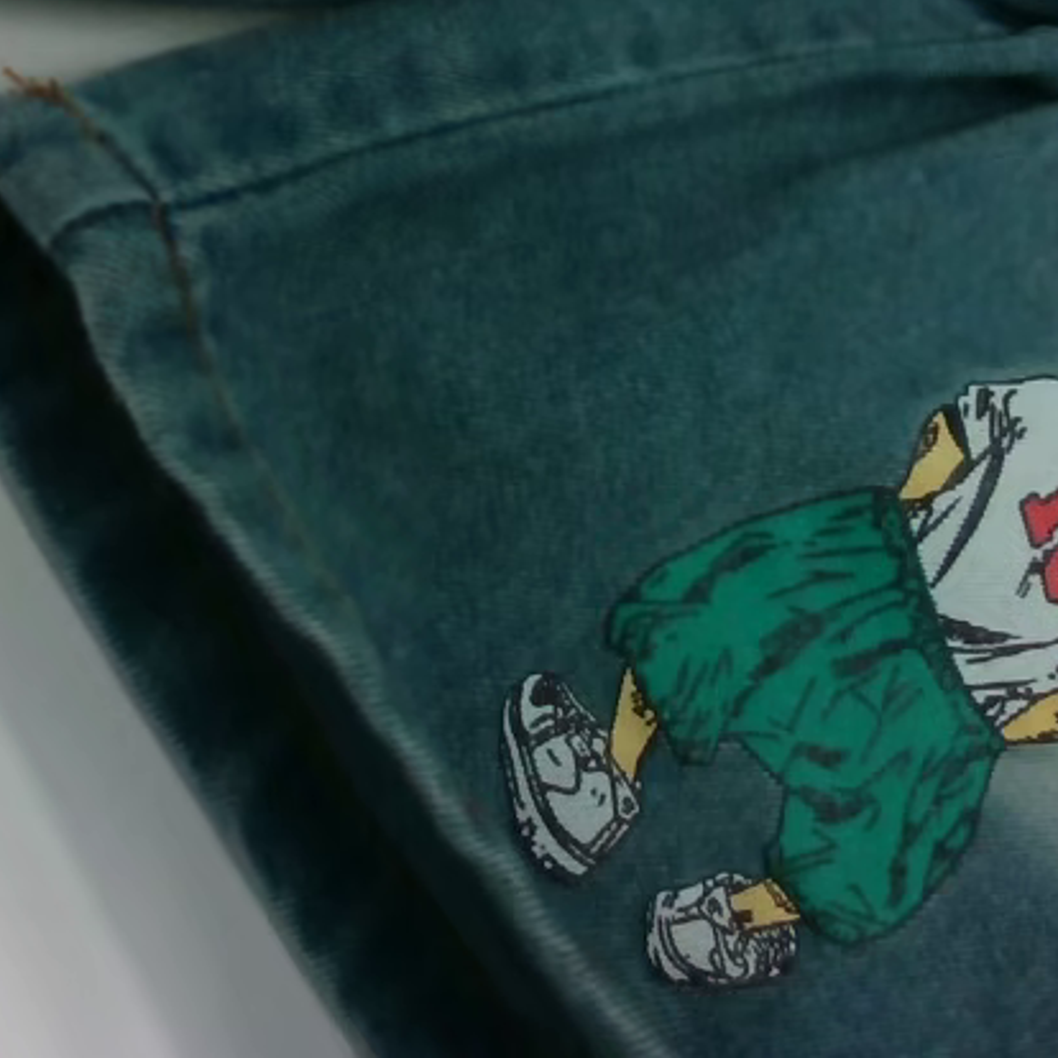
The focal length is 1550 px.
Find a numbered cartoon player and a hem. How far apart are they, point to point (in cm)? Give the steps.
Numbered cartoon player: at (893, 647), depth ~ 24.1 cm
Hem: at (98, 343), depth ~ 18.3 cm
Gap across the image ~ 11.9 cm
Depth gap = 24.1 - 18.3 = 5.8 cm
Total distance = sqrt(gap across the image**2 + depth gap**2) = sqrt(11.9**2 + 5.8**2) = 13.2 cm
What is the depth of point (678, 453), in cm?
23.0
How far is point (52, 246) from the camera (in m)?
0.182
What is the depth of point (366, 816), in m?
0.190
